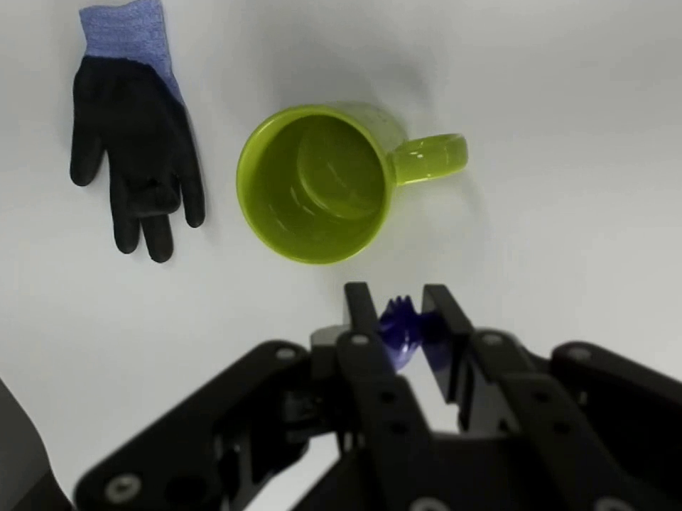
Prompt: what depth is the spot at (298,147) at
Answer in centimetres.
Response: 34.8 centimetres

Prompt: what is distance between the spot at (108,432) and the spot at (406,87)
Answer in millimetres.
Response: 444 millimetres

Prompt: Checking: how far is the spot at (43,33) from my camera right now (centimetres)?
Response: 40.0 centimetres

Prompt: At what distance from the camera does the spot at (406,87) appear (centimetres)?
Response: 34.4 centimetres

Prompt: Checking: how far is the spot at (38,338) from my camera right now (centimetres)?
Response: 50.6 centimetres

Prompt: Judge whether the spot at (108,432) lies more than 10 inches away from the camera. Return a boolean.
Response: true

